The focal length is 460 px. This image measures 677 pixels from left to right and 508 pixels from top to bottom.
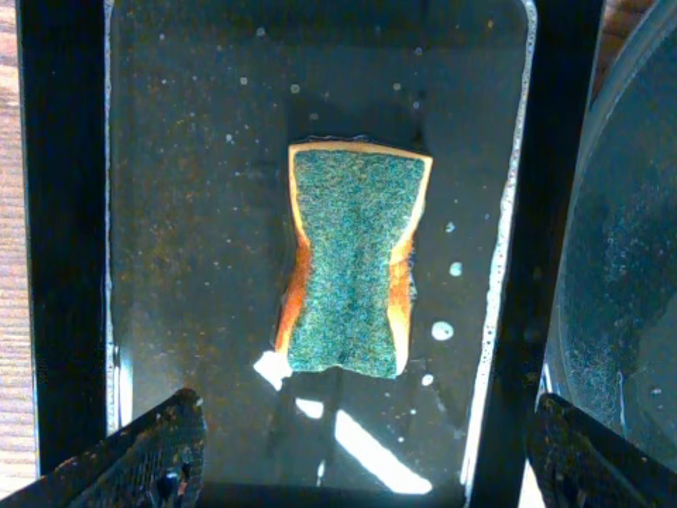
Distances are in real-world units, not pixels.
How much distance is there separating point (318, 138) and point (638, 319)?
0.556 feet

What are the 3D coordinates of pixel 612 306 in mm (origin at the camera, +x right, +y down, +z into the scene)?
(128, 25, 204)

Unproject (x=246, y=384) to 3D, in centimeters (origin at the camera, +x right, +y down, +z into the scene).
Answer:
(-4.1, 5.9, 21.0)

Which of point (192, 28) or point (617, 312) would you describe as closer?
point (192, 28)

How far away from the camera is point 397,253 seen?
171 millimetres

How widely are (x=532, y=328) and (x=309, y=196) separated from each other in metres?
0.105

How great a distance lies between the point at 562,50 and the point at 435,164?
0.064m

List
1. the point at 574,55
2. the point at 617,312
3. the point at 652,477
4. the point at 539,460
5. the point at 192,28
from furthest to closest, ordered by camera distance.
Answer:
the point at 617,312, the point at 192,28, the point at 574,55, the point at 539,460, the point at 652,477

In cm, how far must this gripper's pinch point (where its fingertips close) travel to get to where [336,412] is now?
12.5

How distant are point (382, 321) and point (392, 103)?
8.9 centimetres

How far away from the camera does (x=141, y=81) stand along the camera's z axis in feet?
0.612

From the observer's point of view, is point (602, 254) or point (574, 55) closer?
point (574, 55)

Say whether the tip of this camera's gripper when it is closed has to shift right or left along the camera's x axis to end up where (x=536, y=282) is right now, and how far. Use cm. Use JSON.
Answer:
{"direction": "right", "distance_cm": 7.6}

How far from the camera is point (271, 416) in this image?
21.3 centimetres

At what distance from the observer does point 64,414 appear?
0.183 meters

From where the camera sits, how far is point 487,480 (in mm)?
210

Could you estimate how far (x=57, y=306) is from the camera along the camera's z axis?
0.568 feet

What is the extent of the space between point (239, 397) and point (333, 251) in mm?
89

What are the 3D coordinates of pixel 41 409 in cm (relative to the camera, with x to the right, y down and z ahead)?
(-10.7, 5.6, 17.0)

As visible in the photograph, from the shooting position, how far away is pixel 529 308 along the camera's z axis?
0.610 ft

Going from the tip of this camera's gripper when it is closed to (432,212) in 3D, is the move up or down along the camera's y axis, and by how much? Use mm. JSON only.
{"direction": "up", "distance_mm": 52}

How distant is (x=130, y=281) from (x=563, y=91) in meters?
0.191

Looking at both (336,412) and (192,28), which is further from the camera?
(336,412)

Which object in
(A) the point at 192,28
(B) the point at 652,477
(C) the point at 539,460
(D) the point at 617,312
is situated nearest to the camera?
(B) the point at 652,477

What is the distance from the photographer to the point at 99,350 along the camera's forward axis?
202mm

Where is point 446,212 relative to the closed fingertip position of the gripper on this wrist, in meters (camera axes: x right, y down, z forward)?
(0.042, -0.052, 0.101)

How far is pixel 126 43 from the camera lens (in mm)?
184
